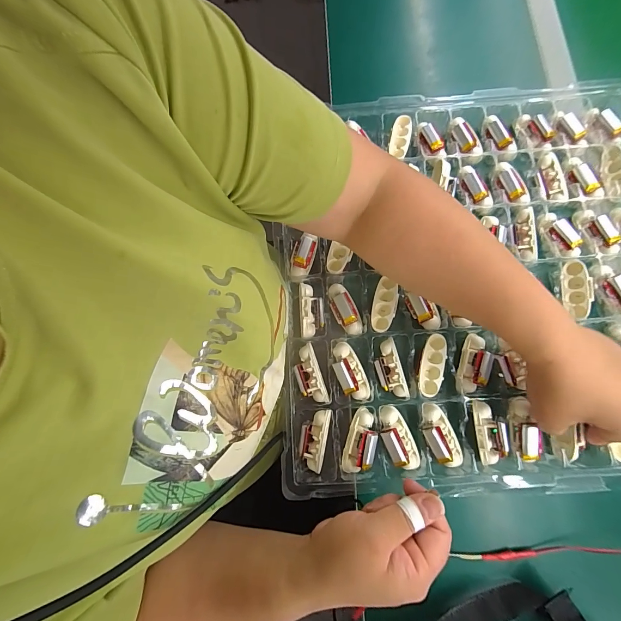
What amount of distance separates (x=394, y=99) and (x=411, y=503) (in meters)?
0.445

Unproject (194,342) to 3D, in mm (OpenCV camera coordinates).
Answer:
(-81, 23, 224)

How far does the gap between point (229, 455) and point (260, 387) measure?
0.056m

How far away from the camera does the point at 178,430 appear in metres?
0.226

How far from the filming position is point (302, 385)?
0.349 m

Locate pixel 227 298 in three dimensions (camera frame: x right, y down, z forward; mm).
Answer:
(-55, -8, 213)

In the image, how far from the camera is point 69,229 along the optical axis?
0.147m

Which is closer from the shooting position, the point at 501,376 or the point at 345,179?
the point at 345,179

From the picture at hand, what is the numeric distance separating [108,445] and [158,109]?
0.188 metres

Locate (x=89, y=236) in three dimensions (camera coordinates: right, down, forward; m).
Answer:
(-0.104, -0.035, 0.152)

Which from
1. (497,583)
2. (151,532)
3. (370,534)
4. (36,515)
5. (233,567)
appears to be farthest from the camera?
(497,583)

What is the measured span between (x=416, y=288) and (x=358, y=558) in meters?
0.217

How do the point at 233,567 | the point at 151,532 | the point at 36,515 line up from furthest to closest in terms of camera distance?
the point at 233,567, the point at 151,532, the point at 36,515

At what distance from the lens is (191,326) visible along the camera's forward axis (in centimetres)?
21.5

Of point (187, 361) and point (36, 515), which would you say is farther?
point (187, 361)

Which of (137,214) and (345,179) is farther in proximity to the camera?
(345,179)

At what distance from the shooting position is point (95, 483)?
18.8cm

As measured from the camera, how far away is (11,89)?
0.403 ft

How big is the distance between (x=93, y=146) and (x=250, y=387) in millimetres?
189

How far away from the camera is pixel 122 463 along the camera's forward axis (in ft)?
0.659

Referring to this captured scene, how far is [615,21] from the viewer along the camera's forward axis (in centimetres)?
104.2

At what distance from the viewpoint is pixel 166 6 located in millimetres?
150

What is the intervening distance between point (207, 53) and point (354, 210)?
0.464 feet
